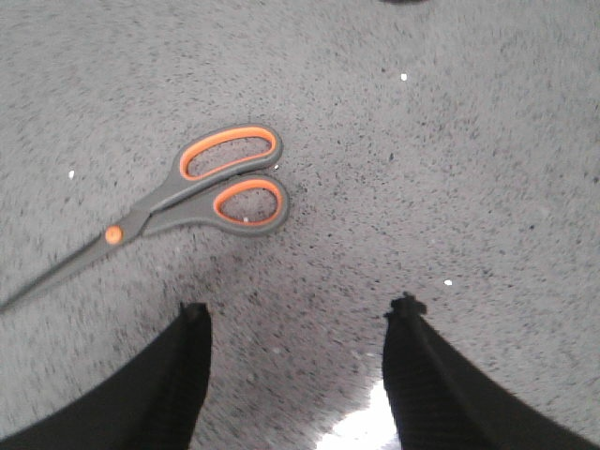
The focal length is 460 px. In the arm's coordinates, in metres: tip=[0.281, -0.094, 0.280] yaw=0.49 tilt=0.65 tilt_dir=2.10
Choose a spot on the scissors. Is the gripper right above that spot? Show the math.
Scissors: at (188, 201)
Where the gripper would land: (298, 341)
Gap right in the picture ~ -0.073 m
Gap up in the picture ~ 0.084 m
Picture right, in the arm's axes = (cos(yaw), sin(yaw)) = (cos(0.49), sin(0.49)) = (0.882, 0.471)
Picture up, in the arm's axes = (-sin(yaw), cos(yaw)) = (-0.471, 0.882)
Move = gap right * picture right + gap up * picture up = -0.073 * (0.882, 0.471) + 0.084 * (-0.471, 0.882) = (-0.104, 0.040) m
Goal = tip + move = (0.281, -0.094) + (-0.104, 0.040) = (0.177, -0.054) m
Length of the move = sqrt((-0.104)**2 + 0.040**2) = 0.111 m
Lined up (within 0.02 m)? 0.111 >= 0.02, so no
